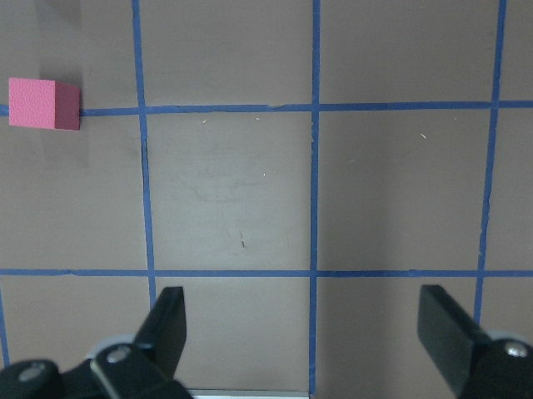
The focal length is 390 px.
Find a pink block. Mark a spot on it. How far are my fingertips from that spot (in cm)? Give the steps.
Where the fingertips would meet: at (301, 292), depth ≈ 15.9 cm
Pink block: at (44, 103), depth ≈ 48.6 cm
Ahead = object depth - fingertip depth = 48.6 - 15.9 = 32.7 cm
Right of the fingertips ≈ -29.8 cm
Down from the fingertips ≈ -15.7 cm
Distance = √(ahead² + right² + down²) = √(32.7² + (-29.8)² + (-15.7)²) = 46.9 cm
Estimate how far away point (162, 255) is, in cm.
57.4
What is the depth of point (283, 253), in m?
0.57
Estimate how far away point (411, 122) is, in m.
0.53
